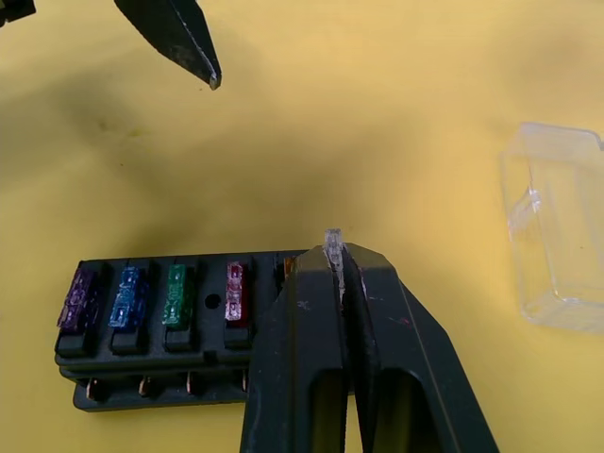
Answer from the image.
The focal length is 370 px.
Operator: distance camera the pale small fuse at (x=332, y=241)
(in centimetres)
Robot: 10.2
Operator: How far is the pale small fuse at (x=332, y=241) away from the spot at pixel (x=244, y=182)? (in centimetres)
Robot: 8.8
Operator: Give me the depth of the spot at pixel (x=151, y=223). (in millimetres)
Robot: 165
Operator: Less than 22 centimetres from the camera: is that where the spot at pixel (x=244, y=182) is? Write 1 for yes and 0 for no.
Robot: 1
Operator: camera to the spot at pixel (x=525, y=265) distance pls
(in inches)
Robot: 6.2
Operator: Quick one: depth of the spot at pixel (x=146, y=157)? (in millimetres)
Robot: 185
